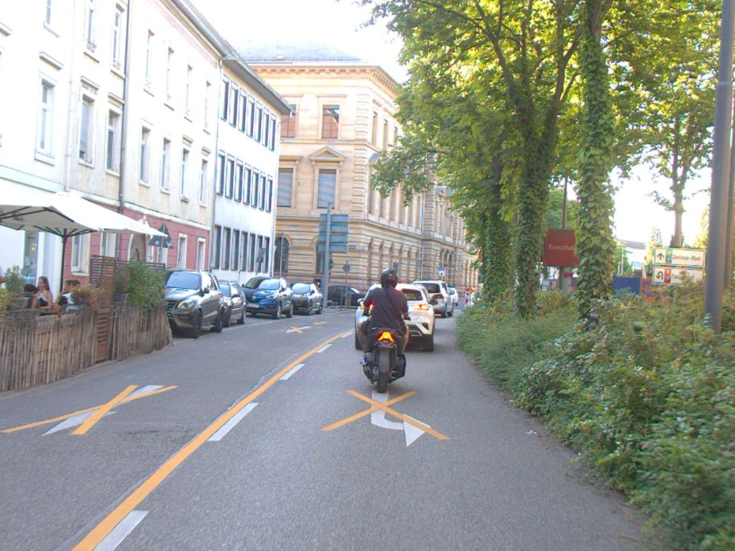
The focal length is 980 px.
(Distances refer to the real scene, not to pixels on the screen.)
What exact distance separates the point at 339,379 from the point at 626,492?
8424 mm

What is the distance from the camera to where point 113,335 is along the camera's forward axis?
17.8 metres

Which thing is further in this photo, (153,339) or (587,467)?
(153,339)

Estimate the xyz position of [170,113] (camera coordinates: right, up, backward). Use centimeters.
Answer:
(-777, 611, -3816)

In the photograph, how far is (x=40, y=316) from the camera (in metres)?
16.7

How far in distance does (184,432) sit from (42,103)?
18.5 meters

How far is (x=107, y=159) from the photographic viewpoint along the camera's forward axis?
31.5 m

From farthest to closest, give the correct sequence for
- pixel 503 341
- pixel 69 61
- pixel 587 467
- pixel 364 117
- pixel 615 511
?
pixel 364 117
pixel 69 61
pixel 503 341
pixel 587 467
pixel 615 511

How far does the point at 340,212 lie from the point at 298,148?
18.2 feet

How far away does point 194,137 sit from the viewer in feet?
138

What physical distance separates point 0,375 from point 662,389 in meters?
8.67

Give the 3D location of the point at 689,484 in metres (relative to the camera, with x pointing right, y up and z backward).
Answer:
(1.92, -1.19, -5.95)

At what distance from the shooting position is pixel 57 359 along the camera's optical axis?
14412mm

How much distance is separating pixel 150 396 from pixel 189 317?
11647 millimetres

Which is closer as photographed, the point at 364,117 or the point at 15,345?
the point at 15,345

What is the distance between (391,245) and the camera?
8022 cm

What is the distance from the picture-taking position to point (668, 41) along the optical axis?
17.2m

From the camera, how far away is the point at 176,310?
22.4 meters

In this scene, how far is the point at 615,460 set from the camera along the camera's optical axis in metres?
7.70

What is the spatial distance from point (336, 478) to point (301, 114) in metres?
65.8

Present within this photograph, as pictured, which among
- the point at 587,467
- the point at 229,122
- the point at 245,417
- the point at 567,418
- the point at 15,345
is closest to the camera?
the point at 587,467

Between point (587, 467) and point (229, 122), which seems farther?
point (229, 122)

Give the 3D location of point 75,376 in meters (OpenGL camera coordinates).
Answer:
(-4.67, -1.53, -15.37)
